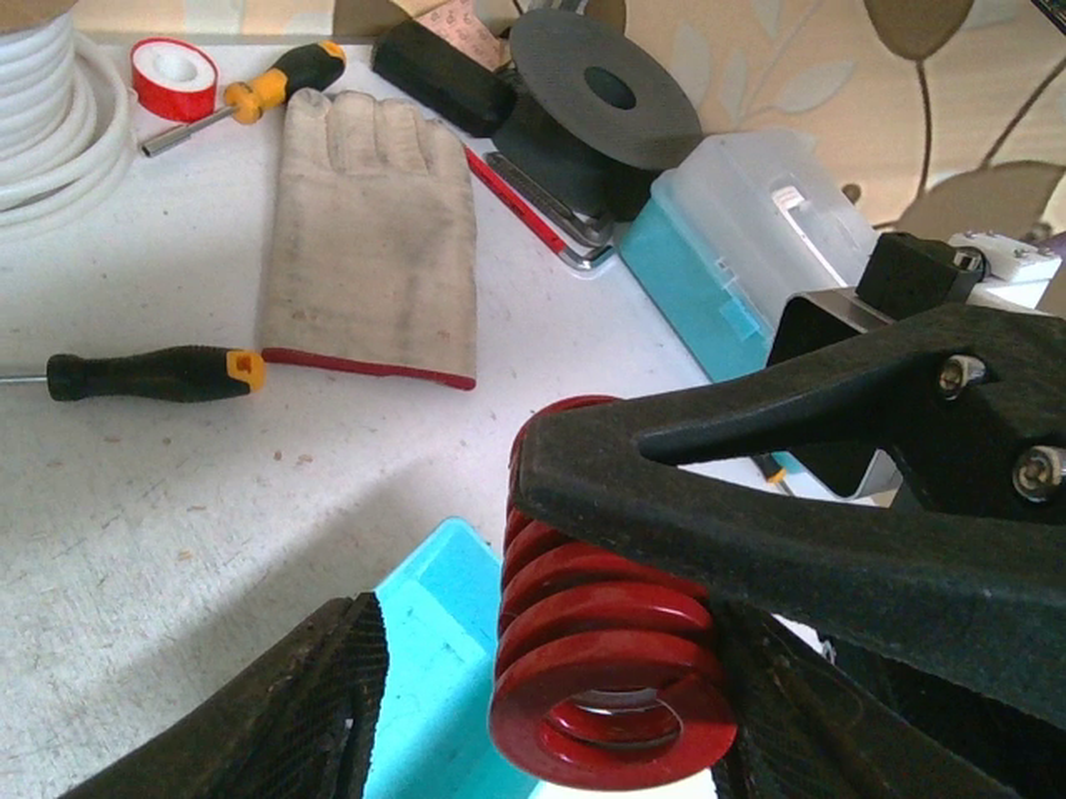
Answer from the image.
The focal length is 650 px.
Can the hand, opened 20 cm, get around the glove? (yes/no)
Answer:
yes
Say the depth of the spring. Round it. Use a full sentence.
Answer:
In this image, the depth of the spring is roughly 8 cm.
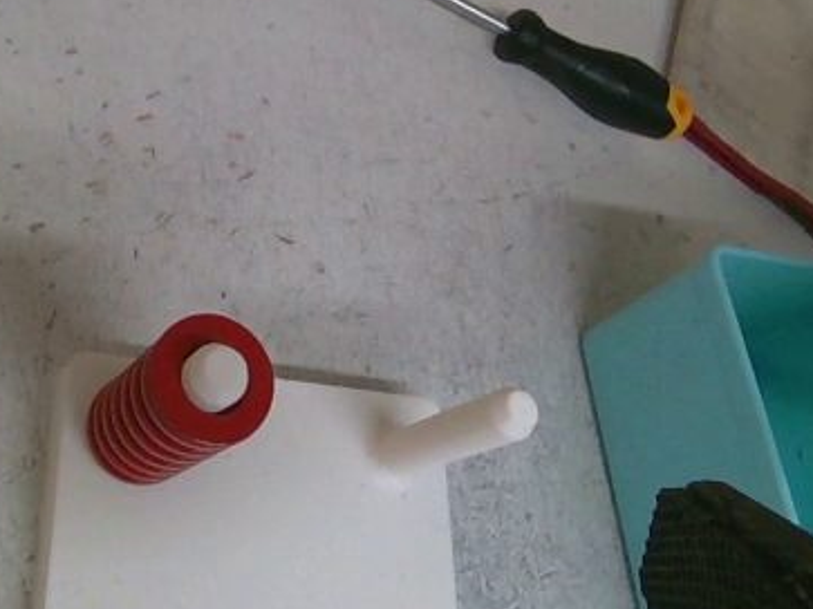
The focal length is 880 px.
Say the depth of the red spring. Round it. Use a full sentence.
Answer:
In this image, the depth of the red spring is roughly 18 cm.
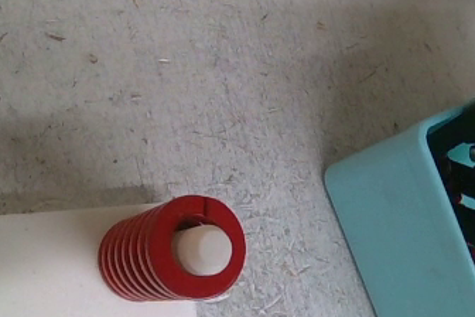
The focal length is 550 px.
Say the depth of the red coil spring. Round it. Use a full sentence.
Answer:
In this image, the depth of the red coil spring is roughly 15 cm.
